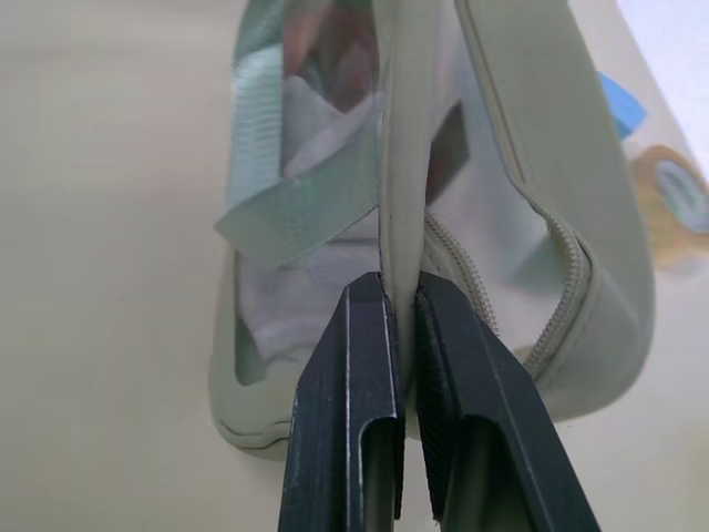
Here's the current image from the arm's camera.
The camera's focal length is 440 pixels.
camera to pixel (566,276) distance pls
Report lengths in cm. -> About 9.0 cm.
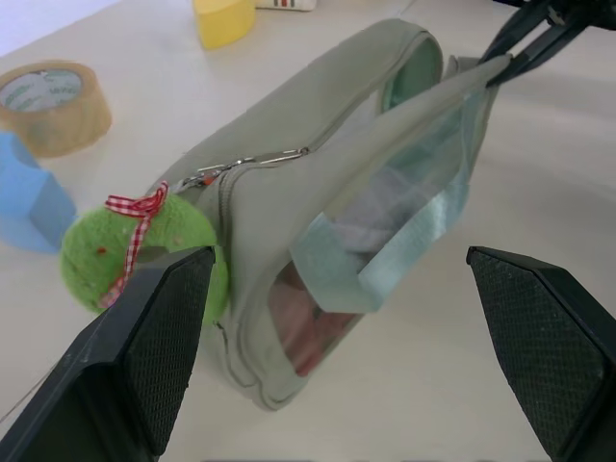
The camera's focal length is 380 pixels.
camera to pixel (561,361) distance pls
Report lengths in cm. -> About 6.6 cm.
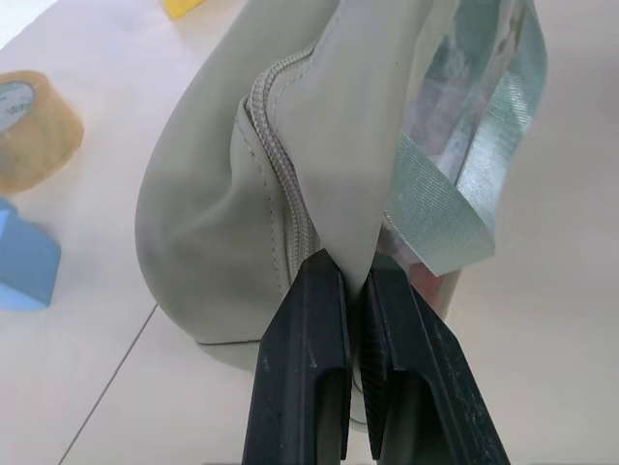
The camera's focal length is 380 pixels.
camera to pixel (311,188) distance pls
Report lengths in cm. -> About 8.2 cm.
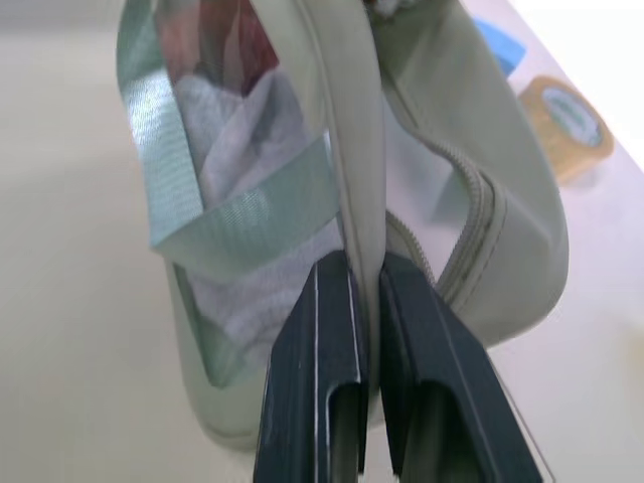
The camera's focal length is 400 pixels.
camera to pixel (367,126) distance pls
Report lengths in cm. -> About 8.5 cm.
